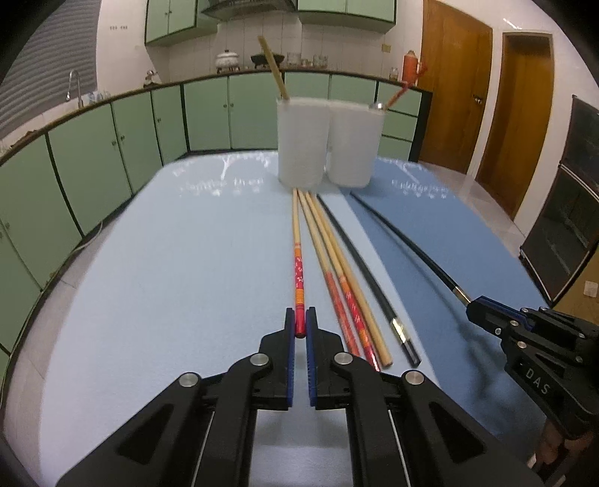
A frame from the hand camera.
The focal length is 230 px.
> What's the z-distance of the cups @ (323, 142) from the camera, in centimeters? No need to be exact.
Depth: 28 centimeters.
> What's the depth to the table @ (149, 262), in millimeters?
The table @ (149, 262) sits about 198 millimeters away.
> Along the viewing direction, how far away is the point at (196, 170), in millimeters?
Roughly 359 millimeters.
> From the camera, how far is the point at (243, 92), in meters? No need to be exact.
1.51 meters, roughly.
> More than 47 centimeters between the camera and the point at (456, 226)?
No
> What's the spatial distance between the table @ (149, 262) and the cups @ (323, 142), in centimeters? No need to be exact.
26 centimeters
